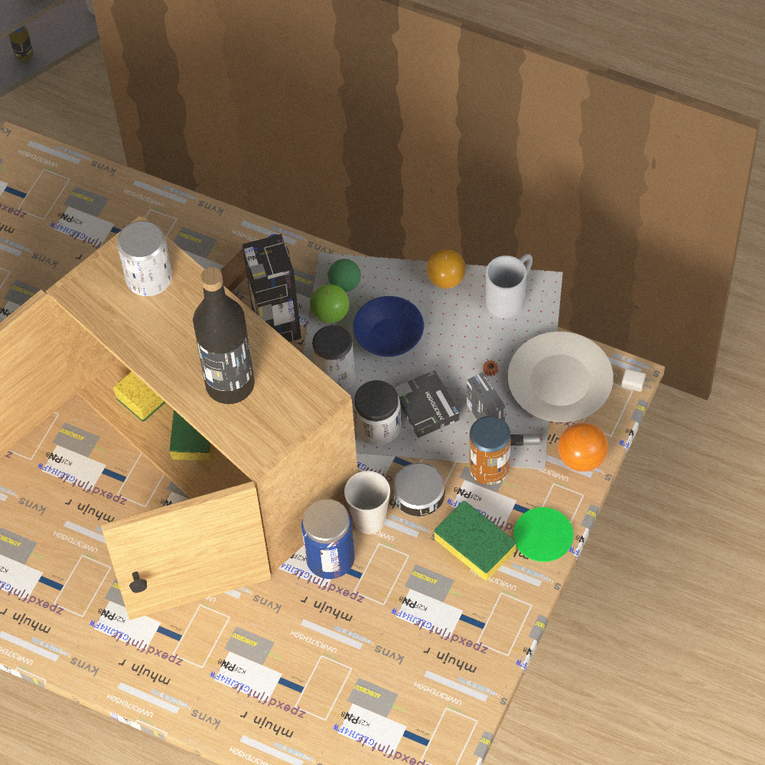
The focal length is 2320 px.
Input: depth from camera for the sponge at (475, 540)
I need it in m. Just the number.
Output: 3.72
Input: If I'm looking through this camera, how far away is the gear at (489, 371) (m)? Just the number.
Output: 3.90
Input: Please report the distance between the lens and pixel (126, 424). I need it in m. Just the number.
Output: 3.88
